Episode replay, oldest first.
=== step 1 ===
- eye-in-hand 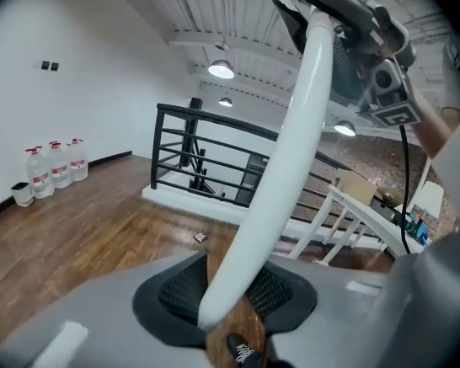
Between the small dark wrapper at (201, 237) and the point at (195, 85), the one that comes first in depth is the small dark wrapper at (201, 237).
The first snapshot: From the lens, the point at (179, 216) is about 121 cm away.
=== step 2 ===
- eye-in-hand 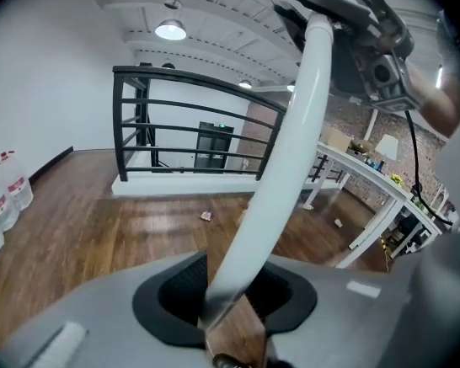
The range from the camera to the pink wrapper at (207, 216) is 97 cm.
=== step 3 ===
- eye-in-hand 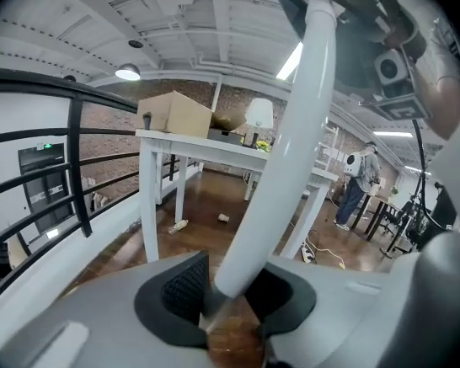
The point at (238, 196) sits 221 cm from the camera.
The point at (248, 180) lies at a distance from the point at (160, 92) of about 359 cm.
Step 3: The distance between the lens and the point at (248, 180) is 345 cm.
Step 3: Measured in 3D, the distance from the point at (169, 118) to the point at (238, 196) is 193 cm.
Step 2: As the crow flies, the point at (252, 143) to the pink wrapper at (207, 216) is 621 cm.
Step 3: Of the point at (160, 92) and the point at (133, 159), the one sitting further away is the point at (133, 159).
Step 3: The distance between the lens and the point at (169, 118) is 37 cm.
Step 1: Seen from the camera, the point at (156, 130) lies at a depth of 108 cm.
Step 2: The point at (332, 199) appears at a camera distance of 209 cm.
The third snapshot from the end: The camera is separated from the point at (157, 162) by 120 cm.
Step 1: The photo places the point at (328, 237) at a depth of 139 cm.
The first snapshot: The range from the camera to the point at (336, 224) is 133 cm.
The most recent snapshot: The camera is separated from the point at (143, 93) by 291 cm.
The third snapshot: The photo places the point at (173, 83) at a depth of 290 cm.
